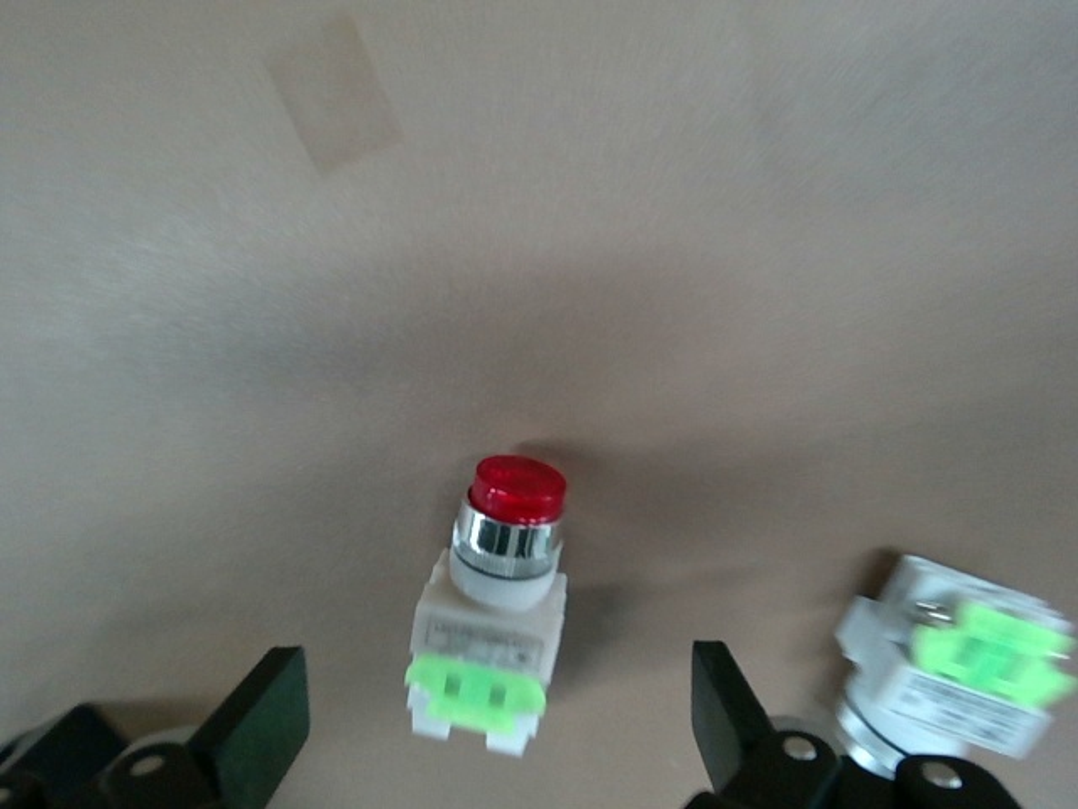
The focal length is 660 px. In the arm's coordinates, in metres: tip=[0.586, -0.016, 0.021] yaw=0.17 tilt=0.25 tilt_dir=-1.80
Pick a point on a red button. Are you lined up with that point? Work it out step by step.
Red button: at (497, 610)
Going straight down, the gripper lands at: (503, 656)
Gap right in the image ≈ -0.001 m
Gap up in the image ≈ 0.011 m
Image right, in the arm's axes = (cos(yaw), sin(yaw)) = (cos(0.17), sin(0.17)) = (0.986, 0.169)
Image up, in the arm's axes = (-sin(yaw), cos(yaw)) = (-0.169, 0.986)
Move = gap right * image right + gap up * image up = -0.001 * (0.986, 0.169) + 0.011 * (-0.169, 0.986) = (-0.003, 0.011) m
Target = tip + move = (0.586, -0.016) + (-0.003, 0.011) = (0.583, -0.005) m
Distance to move = sqrt((-0.003)^2 + 0.011^2) = 0.011 m
Lined up (within 0.02 m)? 0.011 < 0.02, so yes
